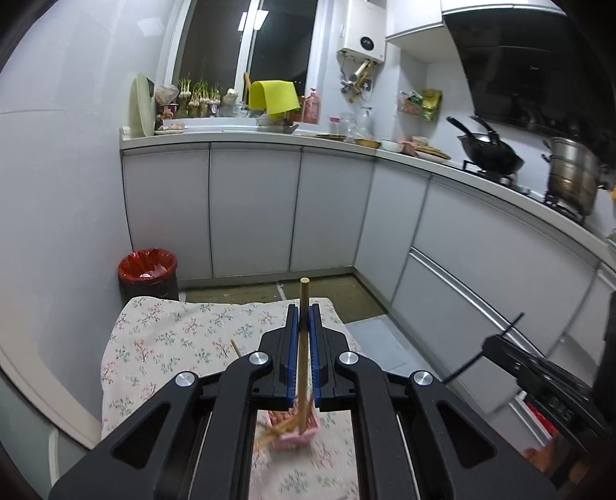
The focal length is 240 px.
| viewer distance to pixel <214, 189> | 92.4 cm |
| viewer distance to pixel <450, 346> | 73.8 cm |
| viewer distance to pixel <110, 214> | 66.0 cm |
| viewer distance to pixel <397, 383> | 7.1 cm |
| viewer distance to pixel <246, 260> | 113.9 cm |
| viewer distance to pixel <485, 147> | 65.6 cm |
